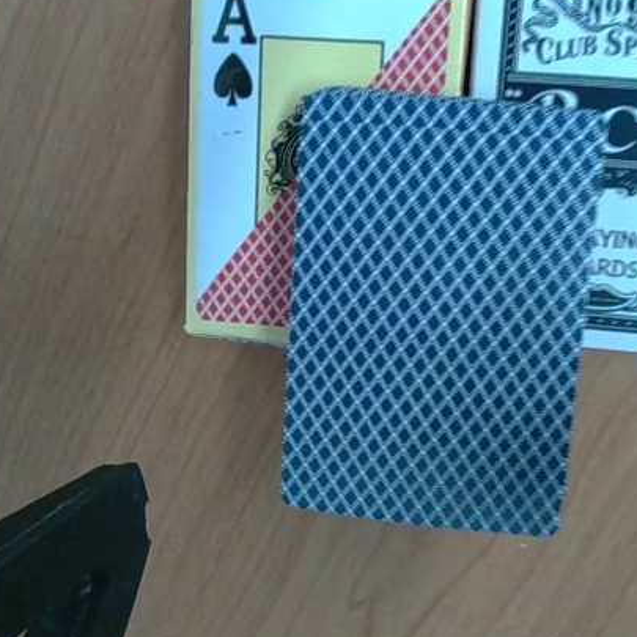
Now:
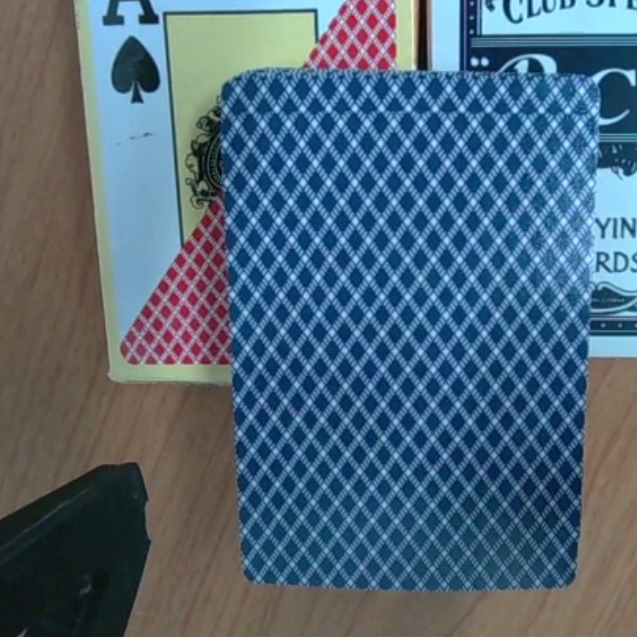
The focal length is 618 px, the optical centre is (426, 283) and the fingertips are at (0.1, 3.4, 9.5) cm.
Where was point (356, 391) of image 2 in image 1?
[389, 352]
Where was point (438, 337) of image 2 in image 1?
[459, 313]
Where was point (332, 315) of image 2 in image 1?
[375, 288]
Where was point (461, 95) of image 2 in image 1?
[495, 119]
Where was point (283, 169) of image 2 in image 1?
[347, 167]
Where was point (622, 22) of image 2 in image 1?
[634, 69]
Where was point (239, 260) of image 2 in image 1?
[305, 237]
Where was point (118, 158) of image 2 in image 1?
[212, 149]
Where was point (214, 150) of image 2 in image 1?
[290, 148]
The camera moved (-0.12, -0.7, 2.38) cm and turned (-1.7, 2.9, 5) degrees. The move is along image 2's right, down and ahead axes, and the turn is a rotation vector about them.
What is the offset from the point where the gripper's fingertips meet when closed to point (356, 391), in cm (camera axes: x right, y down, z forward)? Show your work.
Match in image 1: (389, 352)
Lens distortion: small
Corrected for the turn = (389, 352) rotated by (1.7, -2.9, -5) degrees = (363, 338)
Disparity in y = 338 - 391 = -53 px
Pixels from centre = 338 - 283 = 55 px
Depth = (focal length * move down - pixels from centre * move ahead) / disparity = (618 * (-0.7) - 55 * 2.38) / (-53) = (-432.6 - 130.9) / (-53) = -563.5 / (-53) = 10.6 cm
Right of the camera = (x - centre x) * depth / focal length = (356 - 426) * 10.6 / 618 = -1.2 cm
Down from the camera = (y - centre y) * depth / focal length = (391 - 283) * 10.6 / 618 = 1.9 cm
From the fingertips = (right, down, depth) - fingertips = (-1.2, 1.9, 10.6) - (0.1, 3.4, 9.5) = (-1.3, -1.5, 1.1) cm
Is that point where the fingertips would close? no
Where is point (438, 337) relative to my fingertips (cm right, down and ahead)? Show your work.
Match in image 1: (459, 313)
Lens distortion: small
Corrected for the turn = (459, 313) rotated by (1.7, -2.9, -5) degrees = (429, 293)
Disparity in y = 293 - 337 = -44 px
Pixels from centre = 293 - 283 = 10 px
Depth = (focal length * move down - pixels from centre * move ahead) / disparity = (618 * (-0.7) - 10 * 2.38) / (-44) = (-432.6 - 23.8) / (-44) = -456.4 / (-44) = 10.4 cm
Right of the camera = (x - centre x) * depth / focal length = (438 - 426) * 10.4 / 618 = 0.2 cm
Down from the camera = (y - centre y) * depth / focal length = (337 - 283) * 10.4 / 618 = 0.9 cm
From the fingertips = (right, down, depth) - fingertips = (0.2, 0.9, 10.4) - (0.1, 3.4, 9.5) = (0.1, -2.5, 0.9) cm
Is that point where the fingertips would close? no
